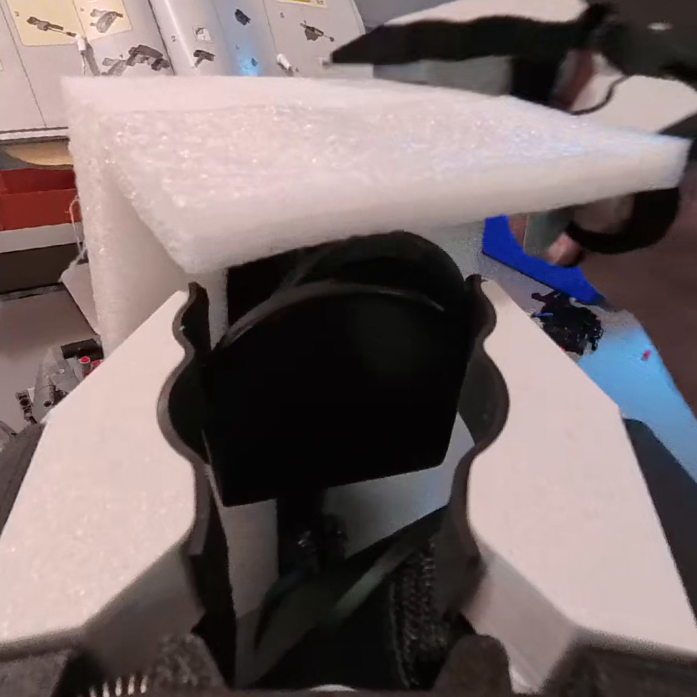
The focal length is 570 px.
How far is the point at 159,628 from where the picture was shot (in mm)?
68

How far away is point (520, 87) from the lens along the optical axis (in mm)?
244

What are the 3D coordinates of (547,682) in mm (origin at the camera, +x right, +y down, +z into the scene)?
(23, 38, 66)

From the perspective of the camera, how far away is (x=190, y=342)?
4.60 inches

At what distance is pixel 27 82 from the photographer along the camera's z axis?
1.455 feet

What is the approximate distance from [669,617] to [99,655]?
0.063 meters

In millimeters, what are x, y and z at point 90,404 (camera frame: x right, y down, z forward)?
(-42, 9, 92)

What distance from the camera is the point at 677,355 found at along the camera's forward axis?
0.965 feet

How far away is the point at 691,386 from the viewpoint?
11.83 inches

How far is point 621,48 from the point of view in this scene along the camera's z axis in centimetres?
22.2

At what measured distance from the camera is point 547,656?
0.065 metres

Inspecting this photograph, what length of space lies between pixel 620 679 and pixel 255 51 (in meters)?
0.604

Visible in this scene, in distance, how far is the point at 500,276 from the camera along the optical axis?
2.473 feet

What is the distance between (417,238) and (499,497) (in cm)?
7.3

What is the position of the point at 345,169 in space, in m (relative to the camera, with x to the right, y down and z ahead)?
(-0.001, -0.035, 0.110)
